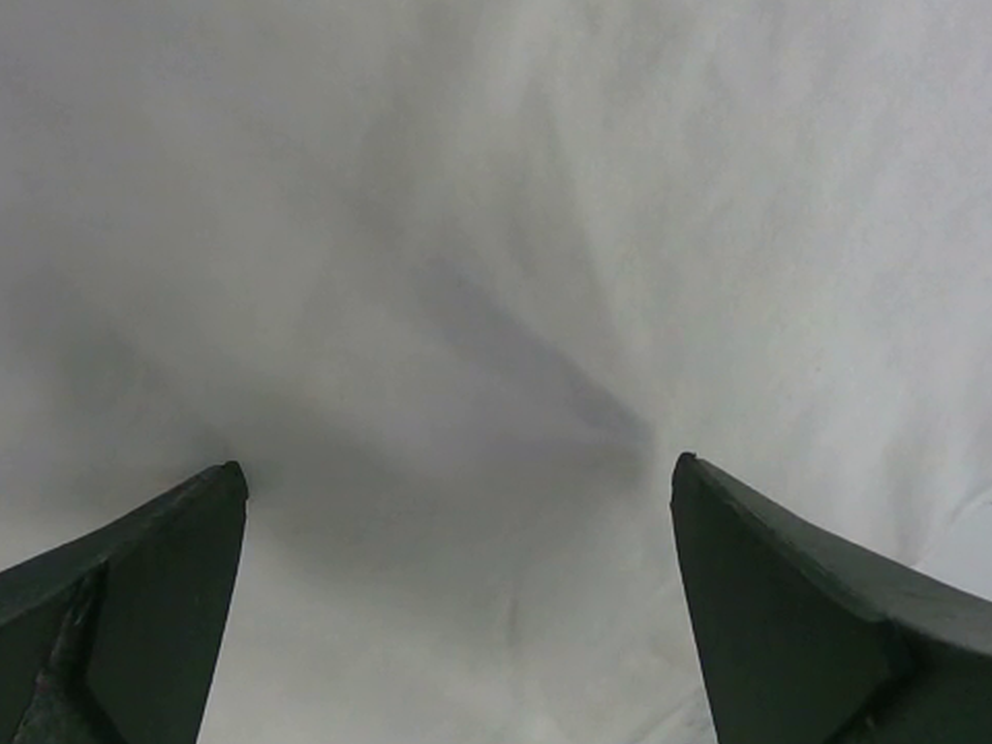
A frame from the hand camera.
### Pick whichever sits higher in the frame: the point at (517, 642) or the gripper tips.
the gripper tips

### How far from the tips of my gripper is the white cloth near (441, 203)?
0.050 m

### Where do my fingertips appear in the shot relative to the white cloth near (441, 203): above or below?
below

